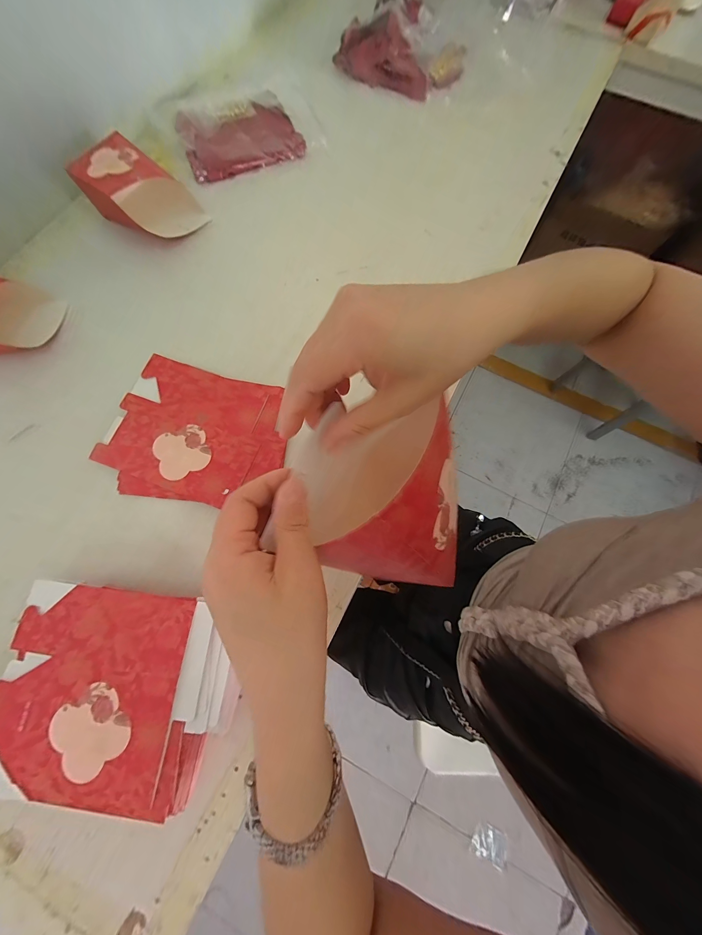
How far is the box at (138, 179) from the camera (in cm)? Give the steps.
Opposite edges: (83, 153), (187, 236)
Physical size ~ 20.4 cm
Apparent size = sqrt((187 - 83)**2 + (236 - 153)**2) = 133 px
Focal length ~ 310 px
Depth = focal length * physical size / apparent size = 310 * 20.4 / 133 = 47.5 cm
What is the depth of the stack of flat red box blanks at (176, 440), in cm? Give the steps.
Opposite edges: (91, 452), (285, 452)
Physical size ~ 25.2 cm
Apparent size = 285 - 91 = 194 px
Depth = focal length * physical size / apparent size = 310 * 25.2 / 194 = 40.3 cm
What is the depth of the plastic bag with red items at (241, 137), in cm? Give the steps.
Opposite edges: (188, 162), (307, 135)
Physical size ~ 21.6 cm
Apparent size = sqrt((307 - 188)**2 + (162 - 135)**2) = 122 px
Depth = focal length * physical size / apparent size = 310 * 21.6 / 122 = 54.9 cm
